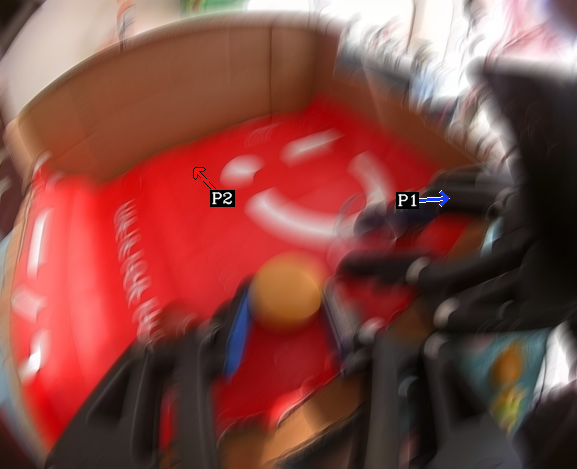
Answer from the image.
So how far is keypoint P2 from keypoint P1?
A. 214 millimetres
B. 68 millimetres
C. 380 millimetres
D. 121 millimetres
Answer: A. 214 millimetres
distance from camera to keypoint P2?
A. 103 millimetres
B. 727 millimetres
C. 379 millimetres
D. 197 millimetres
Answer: D. 197 millimetres
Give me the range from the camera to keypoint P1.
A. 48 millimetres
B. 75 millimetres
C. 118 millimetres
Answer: C. 118 millimetres
